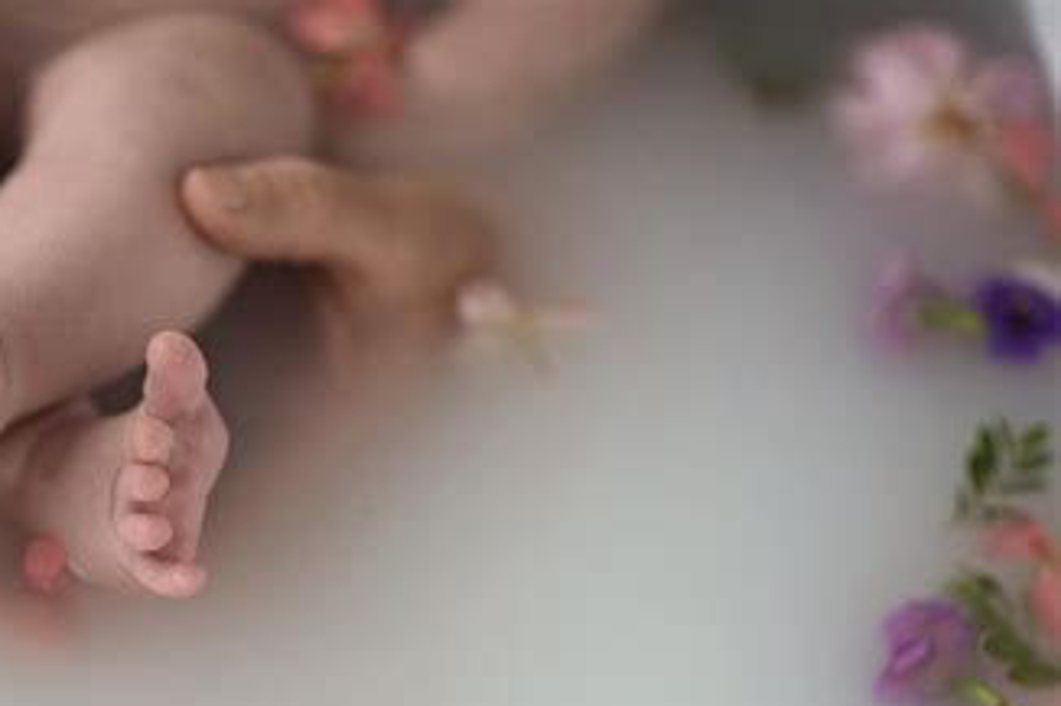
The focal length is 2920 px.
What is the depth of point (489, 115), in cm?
74.5
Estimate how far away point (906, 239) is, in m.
0.74
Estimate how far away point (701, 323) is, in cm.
72.7
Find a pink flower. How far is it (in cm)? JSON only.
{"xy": [935, 112], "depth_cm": 75.0}
